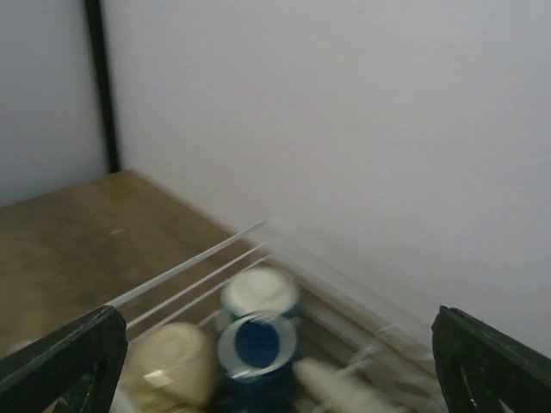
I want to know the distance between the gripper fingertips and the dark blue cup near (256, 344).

~278 millimeters.

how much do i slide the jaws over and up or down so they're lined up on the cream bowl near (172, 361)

Left: 109 millimeters, down: 221 millimeters.

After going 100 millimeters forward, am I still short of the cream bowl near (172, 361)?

Yes.

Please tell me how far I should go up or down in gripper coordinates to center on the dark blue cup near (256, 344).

Down: 207 millimeters.

